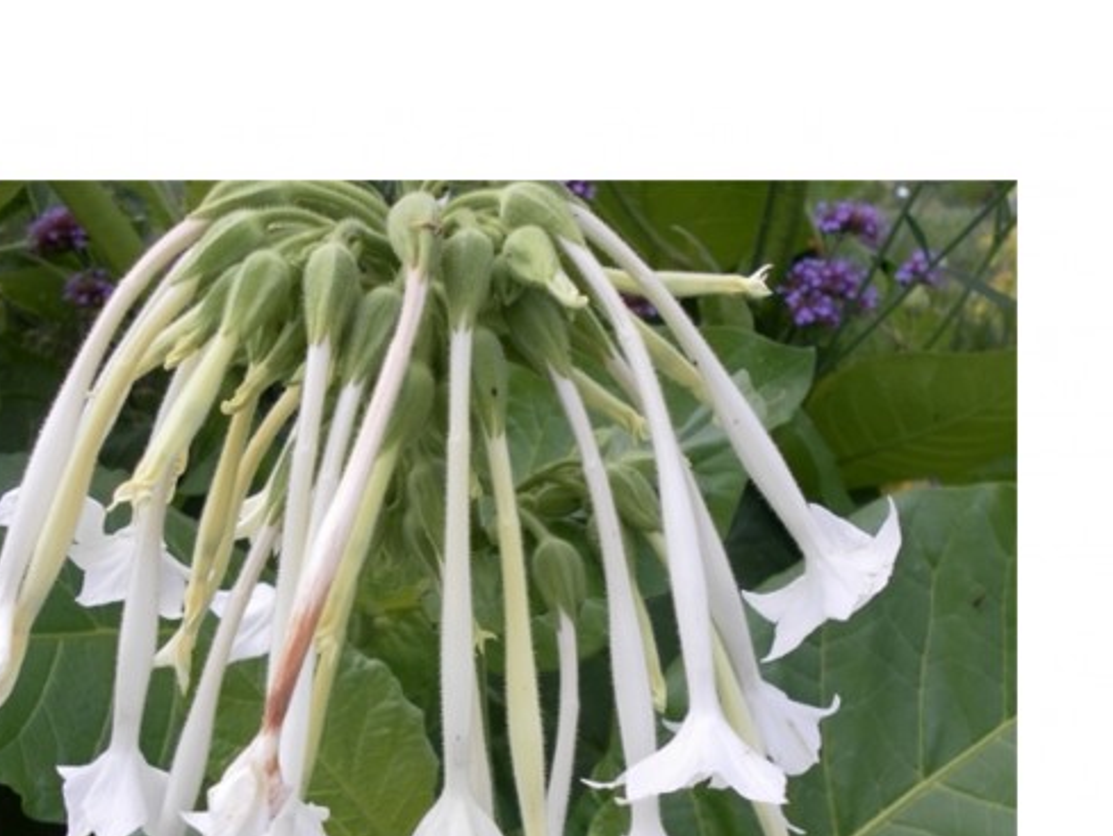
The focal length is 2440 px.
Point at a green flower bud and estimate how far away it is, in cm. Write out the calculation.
Pixel: (331, 292)
Edges: (326, 342), (333, 240)
Size in pixels = √((333 − 326)² + (342 − 240)²) = 102 px
Actual size ≈ 1.5 cm
Distance from the camera = focal length × actual size ÷ size in pixels = 2440 × 1.5 ÷ 102 = 35.9 cm
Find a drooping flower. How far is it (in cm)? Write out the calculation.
Pixel: (690, 595)
Edges: (586, 249), (718, 787)
Size in pixels = √((718 − 586)² + (787 − 249)²) = 554 px
Actual size ≈ 8.2 cm
Distance from the camera = focal length × actual size ÷ size in pixels = 2440 × 8.2 ÷ 554 = 36.1 cm
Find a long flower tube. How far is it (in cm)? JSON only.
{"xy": [456, 802], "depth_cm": 36.5}
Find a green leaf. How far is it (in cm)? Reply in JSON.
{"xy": [879, 796], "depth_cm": 50.2}
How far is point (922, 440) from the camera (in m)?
0.604
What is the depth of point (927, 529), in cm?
51.1
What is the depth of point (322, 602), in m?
0.345
